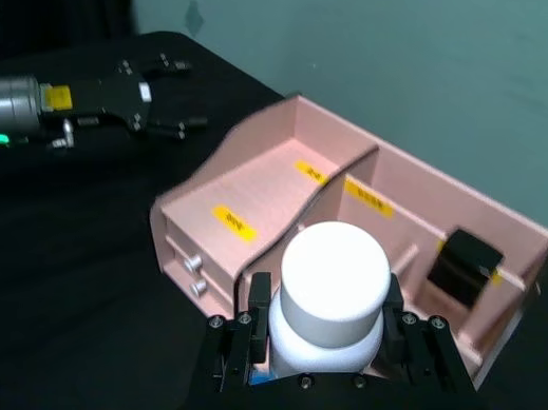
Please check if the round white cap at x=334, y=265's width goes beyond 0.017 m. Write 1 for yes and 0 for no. 1
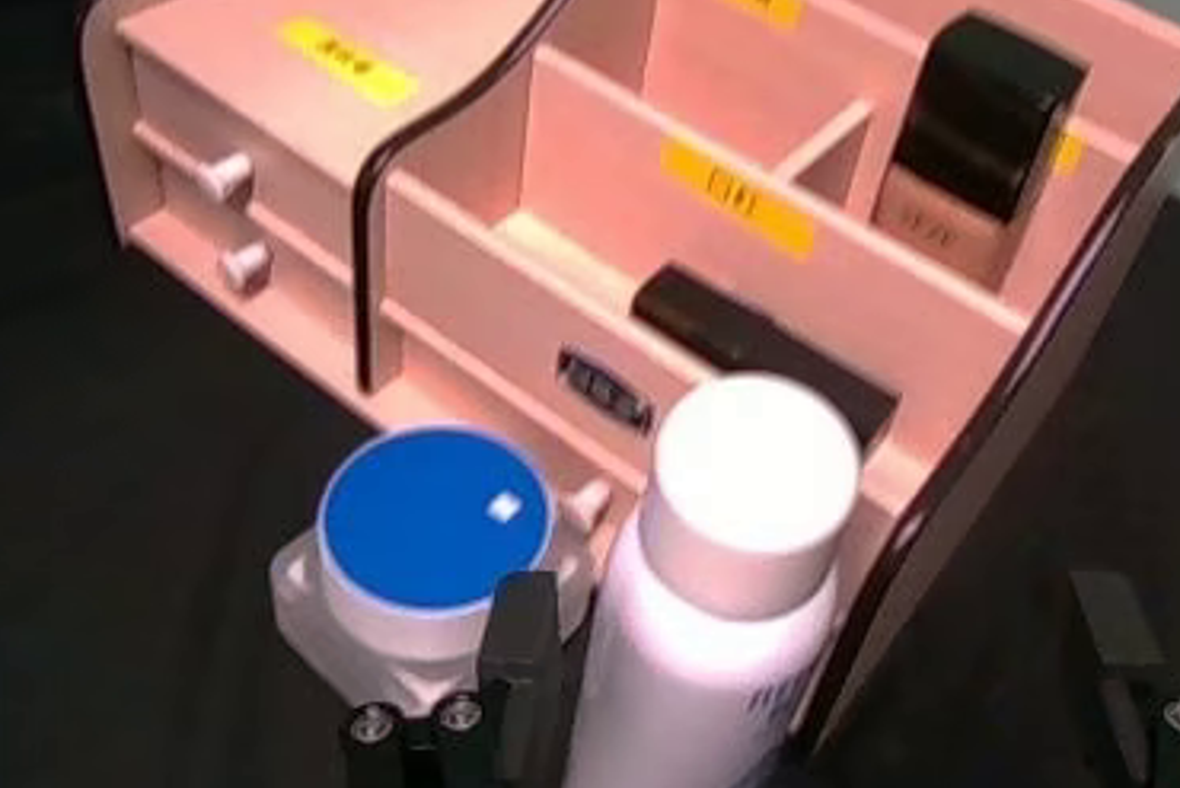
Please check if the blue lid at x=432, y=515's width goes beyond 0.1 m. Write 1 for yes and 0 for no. 0
